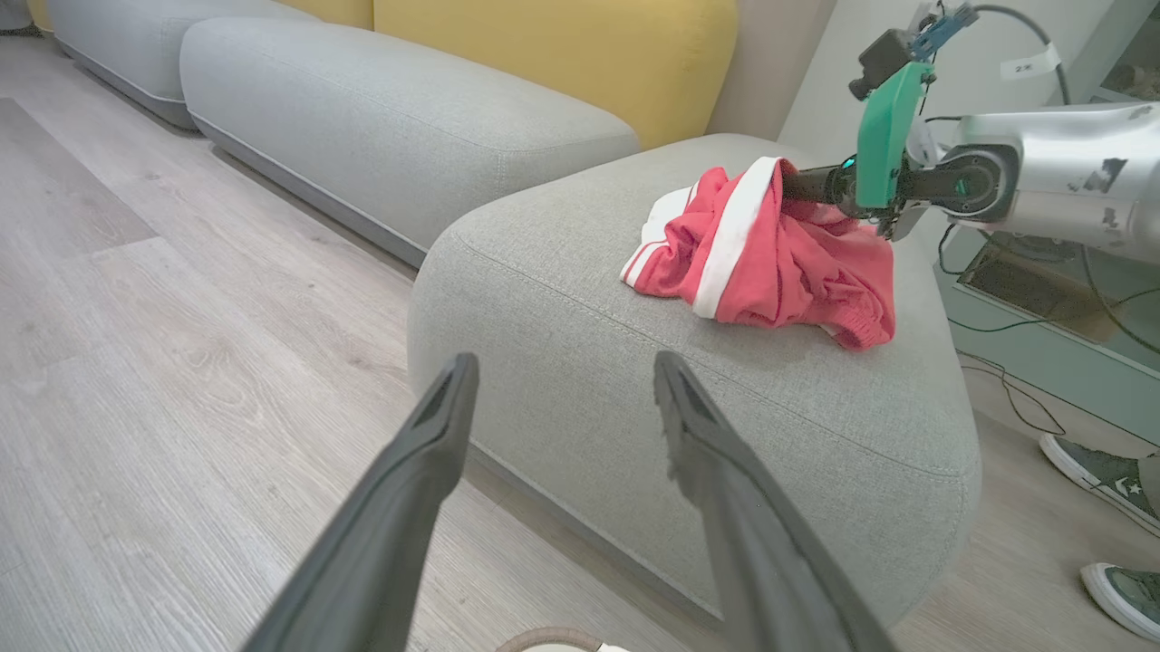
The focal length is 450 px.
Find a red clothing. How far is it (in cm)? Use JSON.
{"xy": [767, 261], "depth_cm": 32.5}
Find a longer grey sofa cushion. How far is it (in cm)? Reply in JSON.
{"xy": [855, 419], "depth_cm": 33.2}
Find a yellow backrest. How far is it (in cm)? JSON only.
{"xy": [634, 55], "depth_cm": 107.0}
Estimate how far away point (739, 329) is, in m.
0.372
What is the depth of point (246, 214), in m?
1.017
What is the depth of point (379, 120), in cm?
80.8
